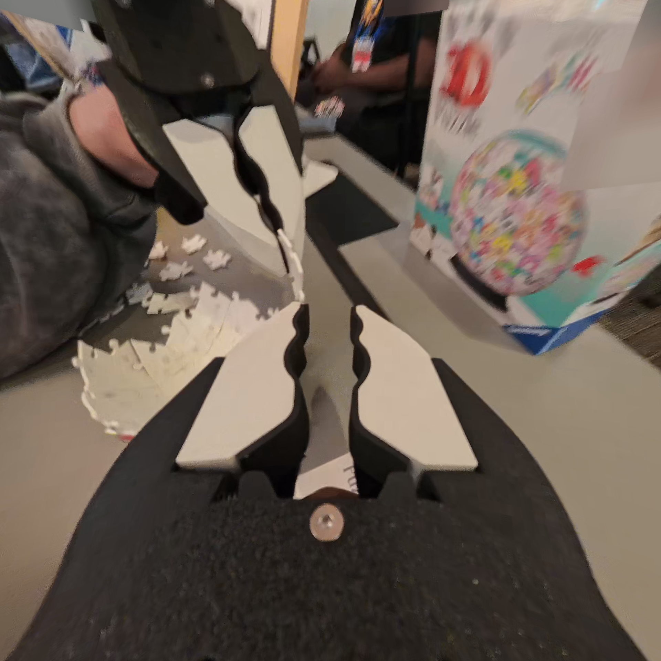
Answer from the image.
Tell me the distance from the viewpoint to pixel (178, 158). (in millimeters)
140
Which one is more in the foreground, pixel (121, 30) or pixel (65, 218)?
pixel (121, 30)
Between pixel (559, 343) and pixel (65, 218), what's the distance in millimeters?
407
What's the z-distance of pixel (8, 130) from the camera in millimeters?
196
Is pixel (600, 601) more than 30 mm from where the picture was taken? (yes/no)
yes
